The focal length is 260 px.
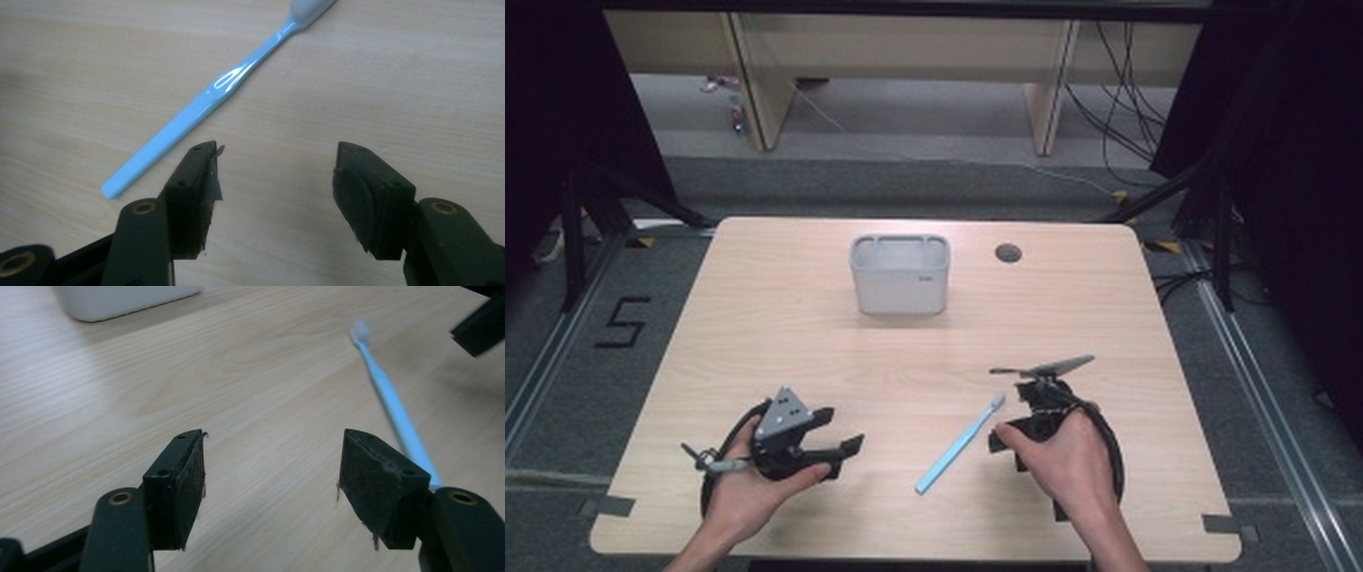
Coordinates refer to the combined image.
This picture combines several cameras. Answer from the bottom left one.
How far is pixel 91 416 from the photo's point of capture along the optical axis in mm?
172

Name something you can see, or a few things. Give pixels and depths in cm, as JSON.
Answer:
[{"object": "white rectangular container", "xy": [119, 300], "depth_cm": 23.9}, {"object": "light blue toothbrush", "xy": [391, 405], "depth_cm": 20.2}]

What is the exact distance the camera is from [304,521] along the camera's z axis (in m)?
0.14

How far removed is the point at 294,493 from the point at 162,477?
0.334ft

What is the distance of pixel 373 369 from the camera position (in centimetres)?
23.2

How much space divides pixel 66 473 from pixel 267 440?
12.1 cm

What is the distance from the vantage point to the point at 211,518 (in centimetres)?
13.8

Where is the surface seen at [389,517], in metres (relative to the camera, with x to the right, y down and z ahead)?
(0.038, 0.025, 0.071)

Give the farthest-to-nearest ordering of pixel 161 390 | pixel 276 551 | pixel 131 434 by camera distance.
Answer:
pixel 161 390, pixel 131 434, pixel 276 551

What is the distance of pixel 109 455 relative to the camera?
155 mm

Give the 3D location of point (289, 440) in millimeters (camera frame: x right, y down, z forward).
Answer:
(25, 8, 178)

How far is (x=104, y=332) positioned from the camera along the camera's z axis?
0.23m

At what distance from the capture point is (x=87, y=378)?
0.19 metres

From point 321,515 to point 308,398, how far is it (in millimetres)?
95

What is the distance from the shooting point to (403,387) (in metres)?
0.23

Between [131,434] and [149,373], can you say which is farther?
[149,373]

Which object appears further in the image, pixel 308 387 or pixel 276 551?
pixel 308 387
